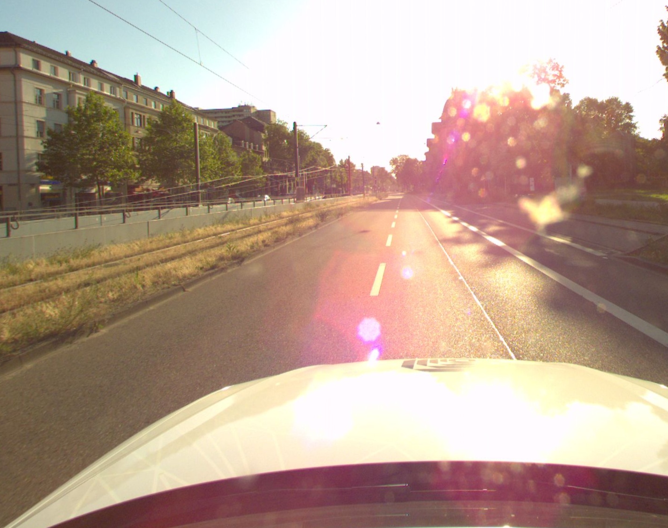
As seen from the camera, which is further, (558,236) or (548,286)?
(558,236)

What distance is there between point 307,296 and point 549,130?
67.3 ft

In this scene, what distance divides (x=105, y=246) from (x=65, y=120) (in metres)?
50.6

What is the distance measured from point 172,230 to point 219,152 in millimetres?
63997

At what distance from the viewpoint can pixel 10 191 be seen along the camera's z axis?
172 ft

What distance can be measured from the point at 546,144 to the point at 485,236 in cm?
1225

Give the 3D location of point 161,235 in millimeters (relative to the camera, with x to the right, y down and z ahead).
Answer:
(-5169, -1001, 15873)

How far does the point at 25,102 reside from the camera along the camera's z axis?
51.4 meters

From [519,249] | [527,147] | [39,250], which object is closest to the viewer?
[519,249]

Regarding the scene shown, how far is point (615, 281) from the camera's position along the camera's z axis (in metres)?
6.67

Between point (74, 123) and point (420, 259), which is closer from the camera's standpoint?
point (420, 259)

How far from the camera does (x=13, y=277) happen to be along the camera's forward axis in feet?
32.5

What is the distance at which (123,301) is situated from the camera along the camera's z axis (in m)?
6.94

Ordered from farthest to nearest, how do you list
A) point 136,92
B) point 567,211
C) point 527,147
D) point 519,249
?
point 136,92 → point 527,147 → point 567,211 → point 519,249

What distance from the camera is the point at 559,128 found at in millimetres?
21349

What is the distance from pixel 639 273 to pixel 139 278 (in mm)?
8227

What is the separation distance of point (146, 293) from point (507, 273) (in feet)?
18.4

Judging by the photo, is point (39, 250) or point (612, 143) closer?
point (39, 250)

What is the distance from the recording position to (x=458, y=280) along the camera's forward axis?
7338 mm

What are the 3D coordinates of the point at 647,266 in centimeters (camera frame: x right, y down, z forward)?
(587, 14, 759)

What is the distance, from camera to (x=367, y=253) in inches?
430

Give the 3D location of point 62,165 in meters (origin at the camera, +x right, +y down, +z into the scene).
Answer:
(-24.46, -9.50, 48.13)

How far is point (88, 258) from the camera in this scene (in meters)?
12.2
